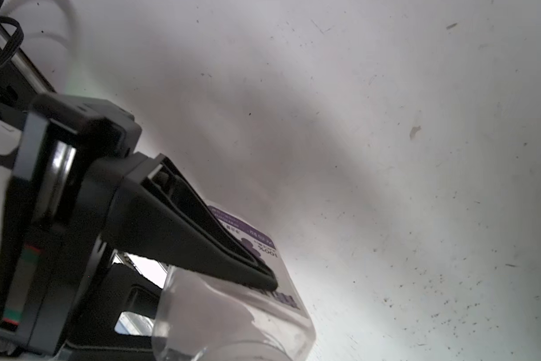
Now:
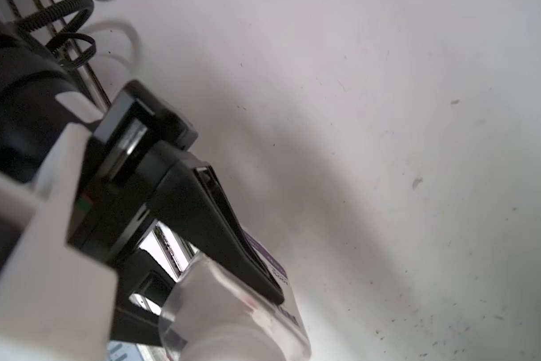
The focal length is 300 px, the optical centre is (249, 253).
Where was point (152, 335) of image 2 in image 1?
moved
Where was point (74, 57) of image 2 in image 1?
[2, 44]
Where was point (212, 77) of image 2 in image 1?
[166, 42]
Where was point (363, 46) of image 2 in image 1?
out of view
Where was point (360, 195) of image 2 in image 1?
[352, 156]
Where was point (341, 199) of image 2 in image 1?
[332, 164]
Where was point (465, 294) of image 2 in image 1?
[475, 247]
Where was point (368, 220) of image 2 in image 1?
[364, 182]
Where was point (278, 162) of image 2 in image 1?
[257, 132]
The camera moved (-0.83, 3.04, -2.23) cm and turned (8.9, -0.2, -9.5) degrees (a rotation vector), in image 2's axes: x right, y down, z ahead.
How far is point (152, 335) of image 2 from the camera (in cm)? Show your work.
Match in image 1: it moved, so can't triangulate
Estimated depth ~ 14.4 cm
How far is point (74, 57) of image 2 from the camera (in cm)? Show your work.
Match in image 1: (2, 44)
Lens distortion: small, but non-square pixels can throw off triangulation
Estimated depth ~ 35.4 cm
